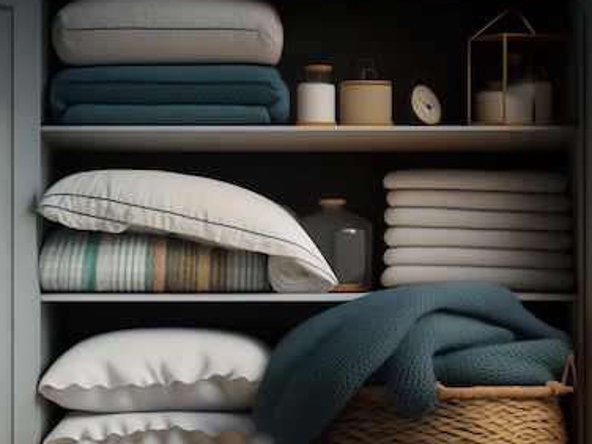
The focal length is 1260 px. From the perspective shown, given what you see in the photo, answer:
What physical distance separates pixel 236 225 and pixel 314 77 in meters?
0.53

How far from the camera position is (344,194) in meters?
3.59

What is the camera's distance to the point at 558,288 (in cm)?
328

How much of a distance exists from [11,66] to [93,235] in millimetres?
467

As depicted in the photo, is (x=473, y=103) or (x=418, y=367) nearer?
(x=418, y=367)

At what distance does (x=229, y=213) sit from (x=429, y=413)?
685mm

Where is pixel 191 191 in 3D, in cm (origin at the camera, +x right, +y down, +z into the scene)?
(-26, -8, 312)

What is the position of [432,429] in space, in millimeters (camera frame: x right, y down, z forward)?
(319, 485, 2930)

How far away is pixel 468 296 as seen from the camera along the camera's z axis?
9.98ft

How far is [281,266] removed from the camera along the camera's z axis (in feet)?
10.4

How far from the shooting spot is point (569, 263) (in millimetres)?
3287

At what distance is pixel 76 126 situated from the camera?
10.6 ft

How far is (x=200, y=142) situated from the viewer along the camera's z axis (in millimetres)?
3379

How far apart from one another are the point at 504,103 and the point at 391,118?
1.02 feet

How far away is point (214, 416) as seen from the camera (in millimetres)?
3119

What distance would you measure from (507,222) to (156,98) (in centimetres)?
97

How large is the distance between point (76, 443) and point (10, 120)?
81cm

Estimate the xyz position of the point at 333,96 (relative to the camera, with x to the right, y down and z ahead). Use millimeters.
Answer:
(99, -334, 3363)

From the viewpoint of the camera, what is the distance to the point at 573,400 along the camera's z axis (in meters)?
3.22
